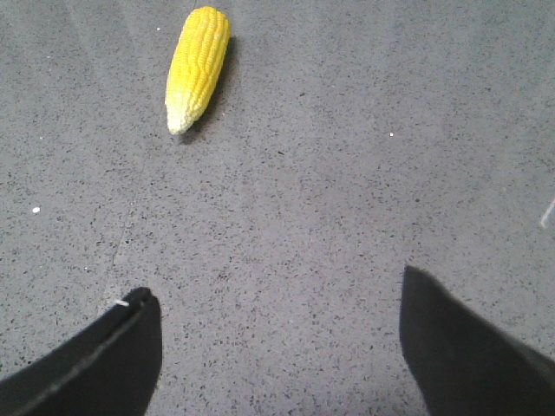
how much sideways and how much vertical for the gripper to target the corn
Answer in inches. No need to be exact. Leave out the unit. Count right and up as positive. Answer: -3, 2
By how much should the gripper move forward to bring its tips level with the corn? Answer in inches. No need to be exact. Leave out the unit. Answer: 14
